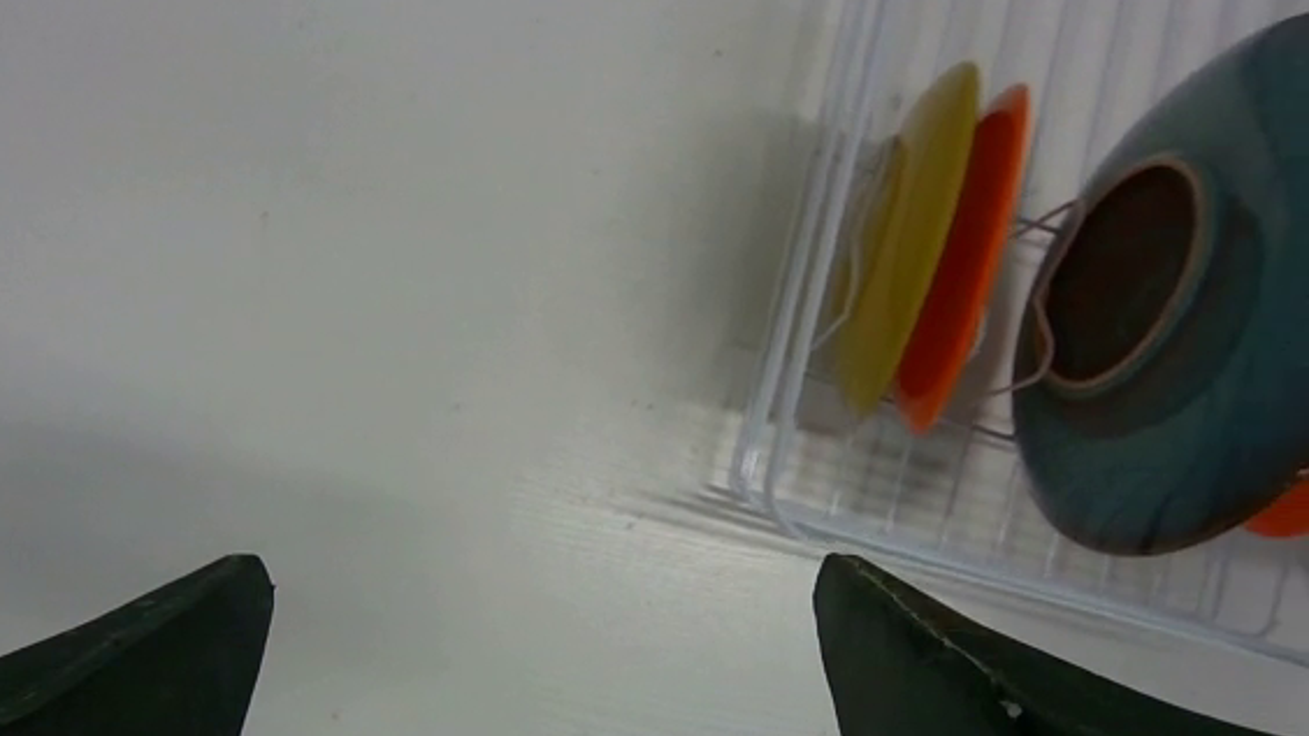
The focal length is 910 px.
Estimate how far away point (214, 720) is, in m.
0.128
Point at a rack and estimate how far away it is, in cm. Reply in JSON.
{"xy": [1089, 3], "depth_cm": 48.0}
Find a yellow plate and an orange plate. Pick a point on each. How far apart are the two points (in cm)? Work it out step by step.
Yellow plate: at (903, 231), depth ≈ 32.3 cm
Orange plate: at (966, 275), depth ≈ 31.8 cm
Offset in the image plane ≈ 2.6 cm
Depth offset = 32.3 - 31.8 = 0.5 cm
Distance = √(offset in the image plane² + depth offset²) = √(2.6² + 0.5²) = 2.6 cm
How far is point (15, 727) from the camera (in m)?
0.083
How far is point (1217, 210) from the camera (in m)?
0.307
